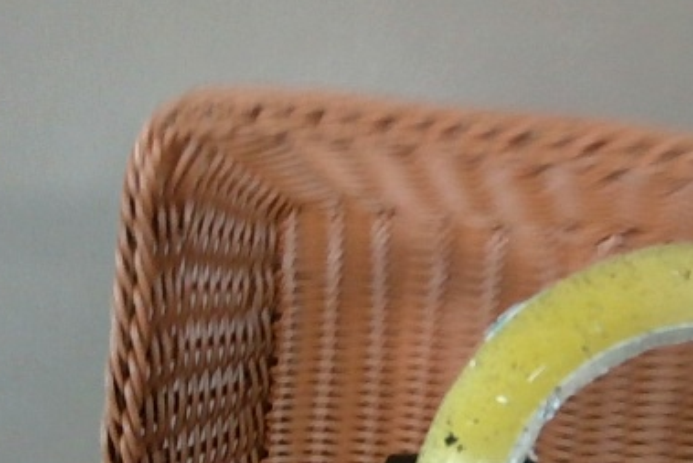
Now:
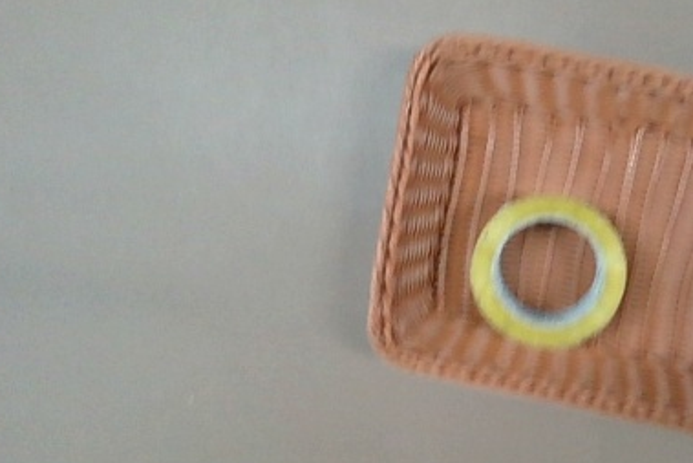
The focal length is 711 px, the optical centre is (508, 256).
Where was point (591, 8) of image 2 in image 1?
[504, 17]
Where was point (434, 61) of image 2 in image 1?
[172, 142]
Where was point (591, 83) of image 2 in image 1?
[489, 162]
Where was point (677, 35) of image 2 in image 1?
[670, 55]
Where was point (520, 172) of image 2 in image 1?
[390, 330]
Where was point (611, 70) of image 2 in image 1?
[525, 134]
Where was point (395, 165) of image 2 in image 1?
[109, 352]
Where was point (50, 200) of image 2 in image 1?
out of view
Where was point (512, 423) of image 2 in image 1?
out of view
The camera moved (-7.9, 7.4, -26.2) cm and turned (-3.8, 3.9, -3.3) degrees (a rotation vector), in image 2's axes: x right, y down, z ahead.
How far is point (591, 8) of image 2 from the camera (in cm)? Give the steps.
Match in image 1: (504, 17)
Lens distortion: small
Corrected for the turn = (504, 17) rotated by (3.8, -3.9, 3.3) degrees = (470, -39)
Disparity in x = 470 - 591 = -121 px
Pixels from centre = 470 - 508 = -38 px
Depth = (focal length * move right - pixels from centre * move ahead) / disparity = (711 * (-7.9) - (-38) * (-26.2)) / (-121) = (-5616.9 - 995.6) / (-121) = -6612.5 / (-121) = 54.6 cm
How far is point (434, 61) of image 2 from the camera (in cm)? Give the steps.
Match in image 1: (172, 142)
Lens distortion: small
Corrected for the turn = (172, 142) rotated by (3.8, -3.9, 3.3) degrees = (114, 66)
Disparity in x = 114 - 434 = -320 px
Pixels from centre = 114 - 508 = -394 px
Depth = (focal length * move right - pixels from centre * move ahead) / disparity = (711 * (-7.9) - (-394) * (-26.2)) / (-320) = (-5616.9 - 10322.8) / (-320) = -15939.7 / (-320) = 49.8 cm
